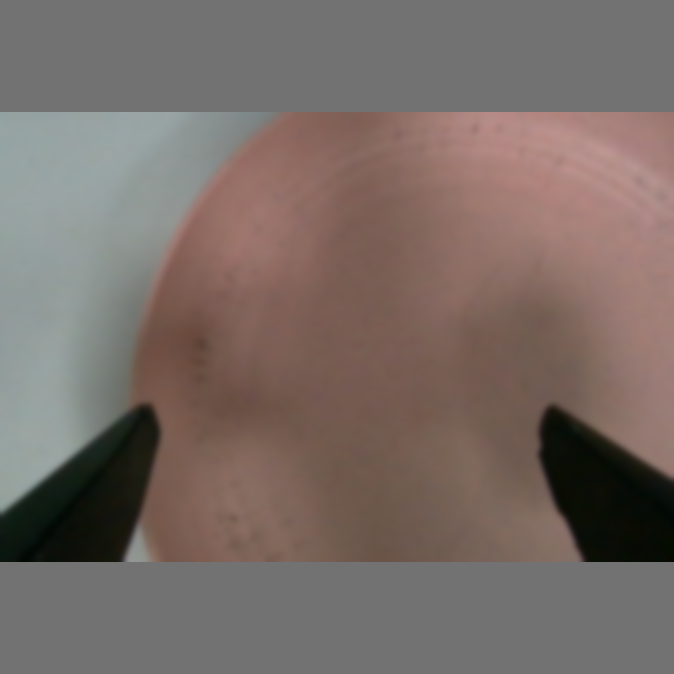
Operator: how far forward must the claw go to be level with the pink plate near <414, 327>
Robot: 6.0 cm.
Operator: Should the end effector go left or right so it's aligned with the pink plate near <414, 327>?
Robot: Right.
